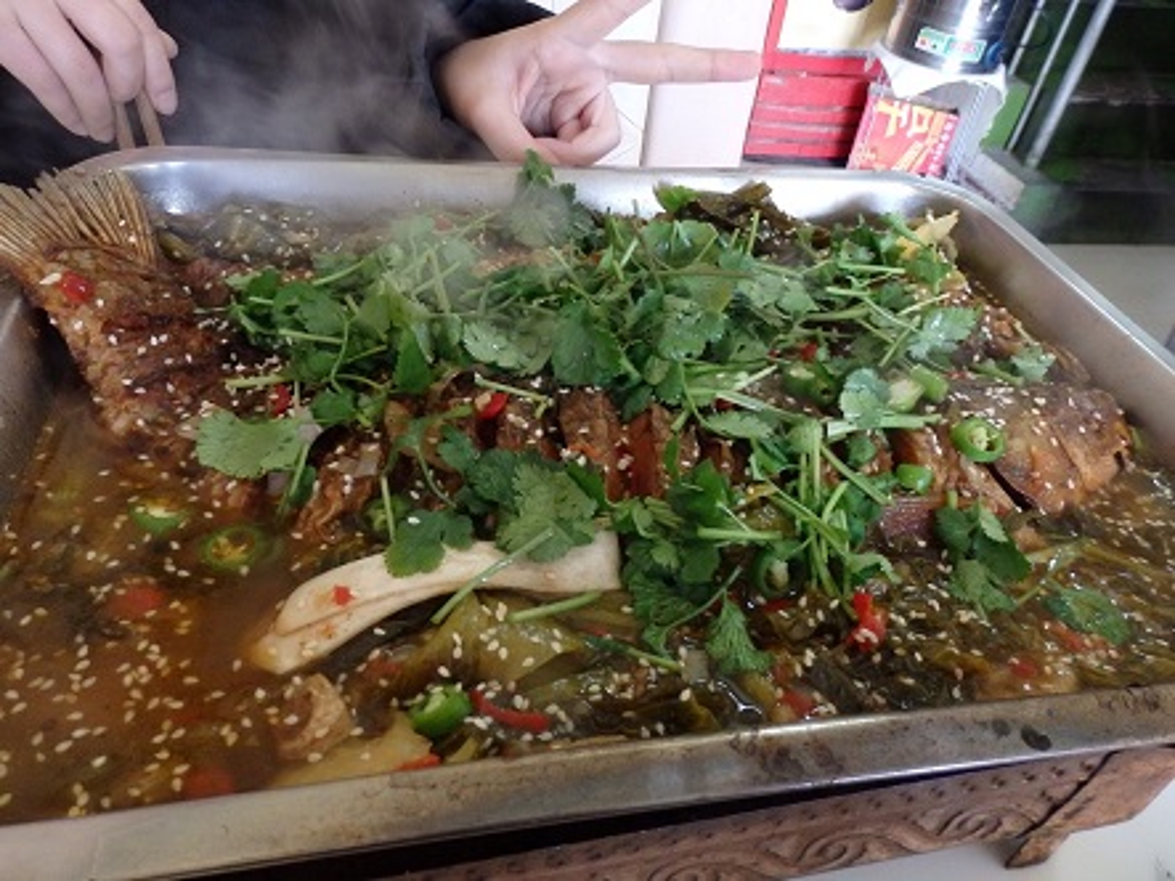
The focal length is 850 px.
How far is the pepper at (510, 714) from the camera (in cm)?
21.4
